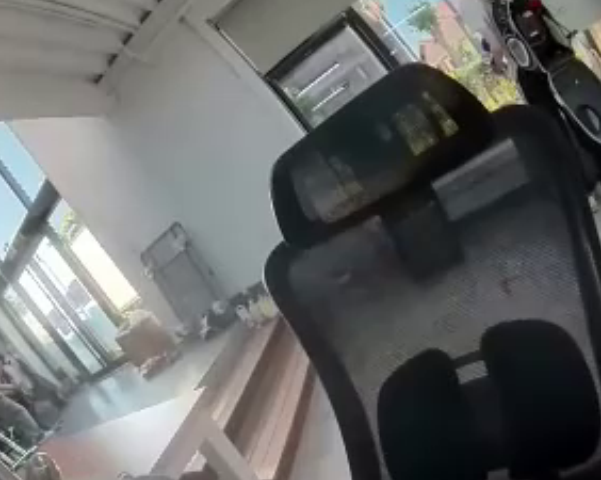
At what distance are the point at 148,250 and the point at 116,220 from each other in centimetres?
51.6

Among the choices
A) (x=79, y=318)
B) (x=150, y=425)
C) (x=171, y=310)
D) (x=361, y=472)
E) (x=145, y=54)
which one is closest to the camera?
(x=361, y=472)

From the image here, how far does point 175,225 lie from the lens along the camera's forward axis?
3.114 m

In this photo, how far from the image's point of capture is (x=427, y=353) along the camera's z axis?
47.4cm

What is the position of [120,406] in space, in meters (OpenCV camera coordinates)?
(-1.780, 1.675, 2.605)

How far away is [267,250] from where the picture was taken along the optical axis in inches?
121.42

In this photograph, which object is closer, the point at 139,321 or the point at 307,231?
the point at 307,231

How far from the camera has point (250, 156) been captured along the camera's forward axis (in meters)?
2.942

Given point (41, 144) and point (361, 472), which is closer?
point (361, 472)

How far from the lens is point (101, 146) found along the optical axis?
9.846ft

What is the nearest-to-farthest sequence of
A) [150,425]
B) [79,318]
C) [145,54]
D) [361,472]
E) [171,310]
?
[361,472], [150,425], [145,54], [171,310], [79,318]

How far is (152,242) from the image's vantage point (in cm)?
317.3

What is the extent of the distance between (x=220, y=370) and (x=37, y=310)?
4033 mm

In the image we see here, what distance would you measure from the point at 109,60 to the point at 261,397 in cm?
325.1

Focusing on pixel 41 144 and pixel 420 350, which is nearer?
pixel 420 350

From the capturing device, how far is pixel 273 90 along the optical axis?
9.794ft

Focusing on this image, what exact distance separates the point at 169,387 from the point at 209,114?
2.484 meters

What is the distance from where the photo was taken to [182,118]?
2.900 meters

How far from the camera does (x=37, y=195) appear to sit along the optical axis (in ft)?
11.406

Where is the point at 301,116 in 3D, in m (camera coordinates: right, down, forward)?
(0.048, -1.110, 3.080)

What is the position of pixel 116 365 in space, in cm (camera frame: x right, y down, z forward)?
(-273.5, 184.2, 403.1)

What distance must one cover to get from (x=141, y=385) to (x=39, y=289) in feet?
8.924

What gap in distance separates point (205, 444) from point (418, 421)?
456 millimetres
